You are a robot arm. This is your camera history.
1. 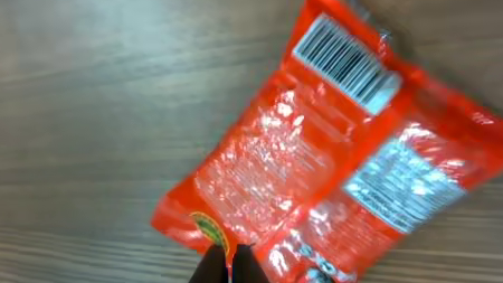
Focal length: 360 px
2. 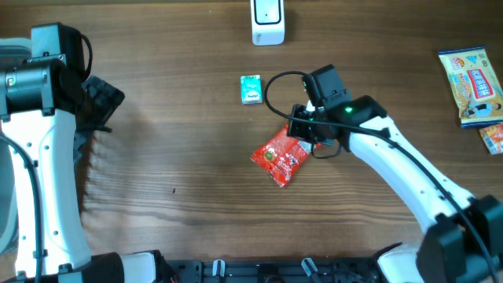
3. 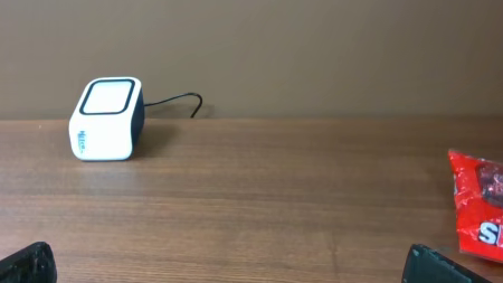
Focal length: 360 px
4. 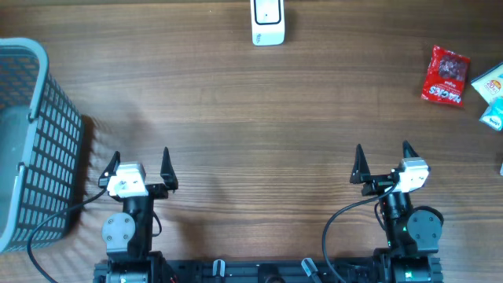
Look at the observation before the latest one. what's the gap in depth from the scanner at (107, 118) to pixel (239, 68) Roughly 4.5 inches farther from the camera.
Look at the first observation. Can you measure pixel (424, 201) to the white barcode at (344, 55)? It comes to 2.7 inches.
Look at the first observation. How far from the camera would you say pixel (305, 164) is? It's 6.6 inches away.
